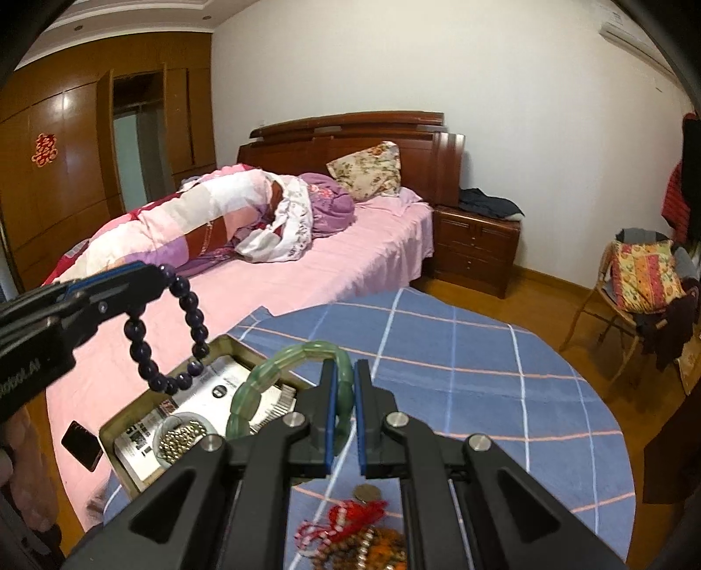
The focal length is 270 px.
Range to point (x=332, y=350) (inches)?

4.9 inches.

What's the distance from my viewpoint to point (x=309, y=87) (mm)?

Roughly 1741 millimetres from the viewpoint.

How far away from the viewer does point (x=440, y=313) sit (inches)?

Maybe 14.9 inches.

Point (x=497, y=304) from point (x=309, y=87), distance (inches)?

About 86.8 inches apart.

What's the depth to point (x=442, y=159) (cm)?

Estimated at 139.8 centimetres.

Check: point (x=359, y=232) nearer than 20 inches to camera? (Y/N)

N

